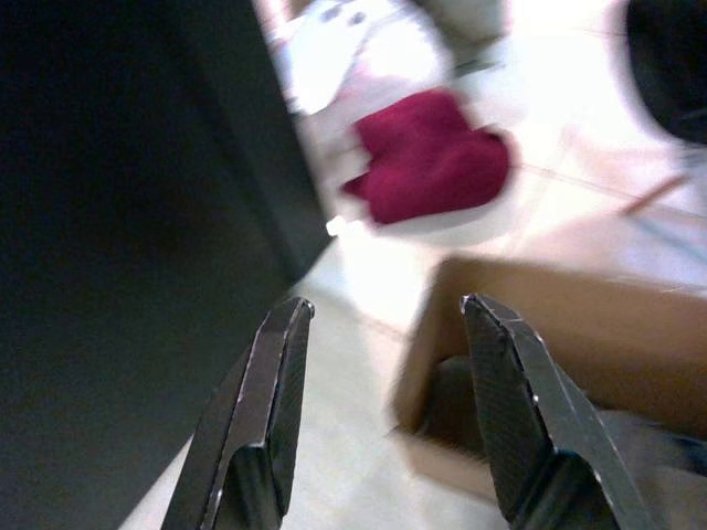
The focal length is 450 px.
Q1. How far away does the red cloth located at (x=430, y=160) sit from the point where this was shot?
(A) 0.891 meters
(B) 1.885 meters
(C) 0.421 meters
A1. A

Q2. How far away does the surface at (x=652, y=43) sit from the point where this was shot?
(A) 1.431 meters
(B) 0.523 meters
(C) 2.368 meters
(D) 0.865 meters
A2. B

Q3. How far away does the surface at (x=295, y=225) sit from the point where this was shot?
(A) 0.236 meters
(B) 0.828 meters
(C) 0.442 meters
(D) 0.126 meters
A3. B

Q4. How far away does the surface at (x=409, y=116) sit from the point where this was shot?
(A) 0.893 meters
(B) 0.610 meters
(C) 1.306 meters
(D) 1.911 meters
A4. A

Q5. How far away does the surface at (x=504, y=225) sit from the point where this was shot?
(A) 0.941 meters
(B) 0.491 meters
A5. A

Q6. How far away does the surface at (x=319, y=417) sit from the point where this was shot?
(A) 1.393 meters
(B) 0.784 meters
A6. B

